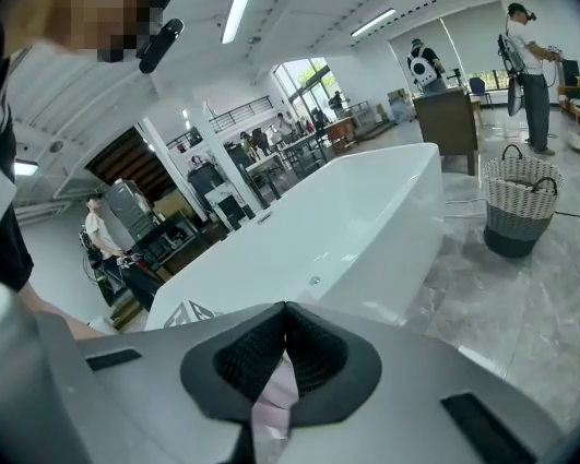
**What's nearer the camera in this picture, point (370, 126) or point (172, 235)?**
Point (172, 235).

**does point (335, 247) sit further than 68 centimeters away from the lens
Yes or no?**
Yes.

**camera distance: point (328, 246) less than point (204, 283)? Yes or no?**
No.

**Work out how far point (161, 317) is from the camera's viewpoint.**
Approximately 60.5 centimeters.

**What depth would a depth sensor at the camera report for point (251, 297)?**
Approximately 93.6 centimeters.

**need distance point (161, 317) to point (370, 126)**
Approximately 605.4 centimeters.

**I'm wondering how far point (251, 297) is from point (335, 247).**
Approximately 62.7 centimeters.

